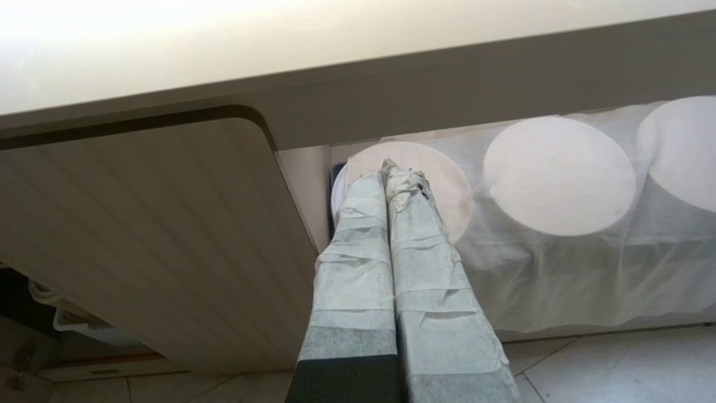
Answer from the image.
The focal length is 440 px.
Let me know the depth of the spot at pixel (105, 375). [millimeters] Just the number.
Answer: 1119
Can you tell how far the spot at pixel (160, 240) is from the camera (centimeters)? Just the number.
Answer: 56.1
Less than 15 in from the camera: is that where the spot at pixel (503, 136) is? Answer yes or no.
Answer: no
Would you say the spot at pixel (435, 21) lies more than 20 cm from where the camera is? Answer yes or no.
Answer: yes
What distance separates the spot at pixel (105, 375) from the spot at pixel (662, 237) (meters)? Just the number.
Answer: 1.287
